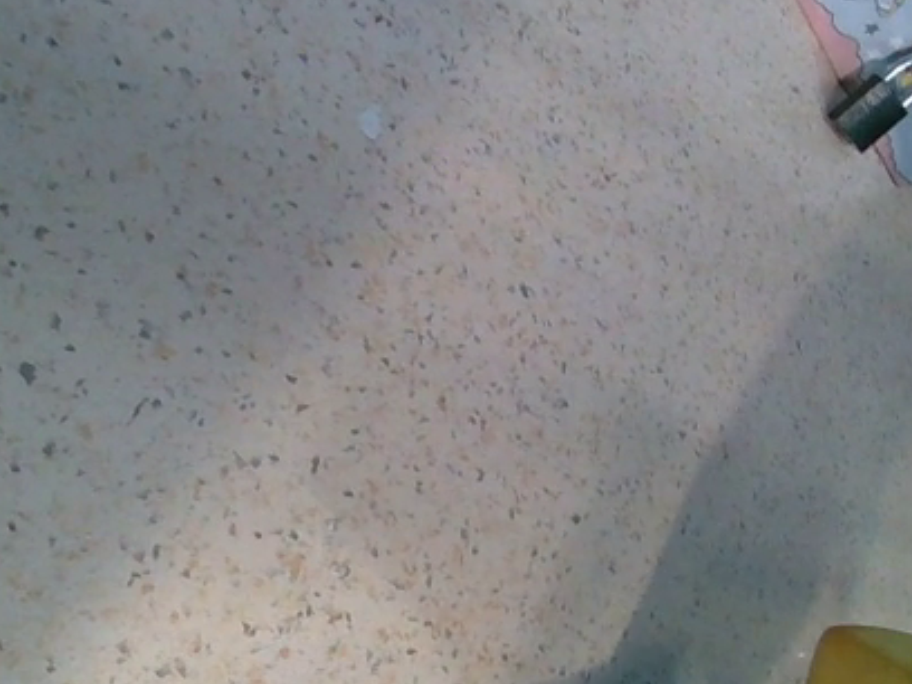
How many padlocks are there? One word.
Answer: One
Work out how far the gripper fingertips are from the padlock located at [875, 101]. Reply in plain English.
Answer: 44.9 cm away.
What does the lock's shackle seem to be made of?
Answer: Shiny metal
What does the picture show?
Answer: A pale speckled surface with shadows across it, a dark padlock on a patterned item with a pink edge at the top right, and part of a yellow object at the bottom right.
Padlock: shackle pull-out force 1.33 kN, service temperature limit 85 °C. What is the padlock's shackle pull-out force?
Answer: 1.33 kN
